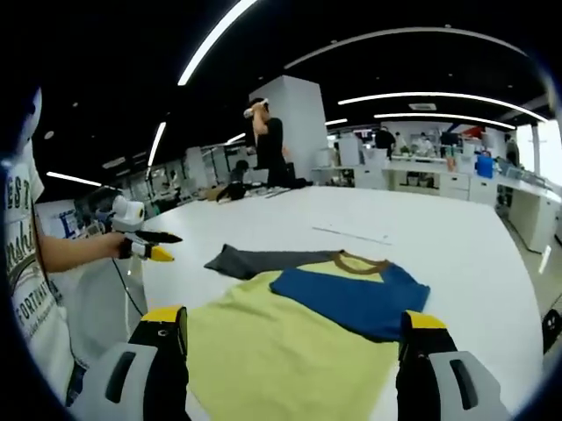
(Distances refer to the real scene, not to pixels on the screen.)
Please give distance of the spot at pixel column 272, row 106 from the spot at pixel column 359, row 149. approximately 5.6ft
Who's closer to the camera, the spot at pixel column 187, row 162 or the spot at pixel column 313, row 96? the spot at pixel column 313, row 96
which of the spot at pixel column 412, row 104 and the spot at pixel column 272, row 106 does the camera see from farther away the spot at pixel column 412, row 104
